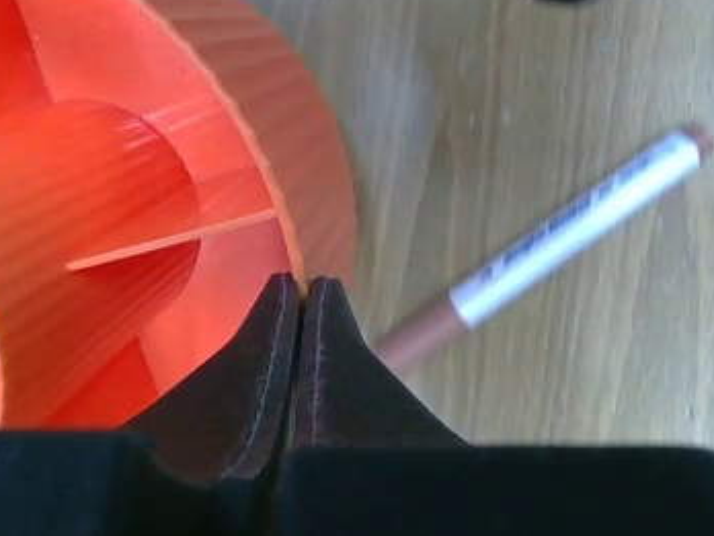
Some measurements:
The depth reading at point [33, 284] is 142 mm.
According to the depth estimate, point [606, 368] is 258 mm from the camera.
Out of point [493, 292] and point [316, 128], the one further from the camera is point [493, 292].
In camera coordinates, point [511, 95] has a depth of 255 mm.
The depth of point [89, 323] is 158 mm.
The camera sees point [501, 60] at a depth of 255 mm.
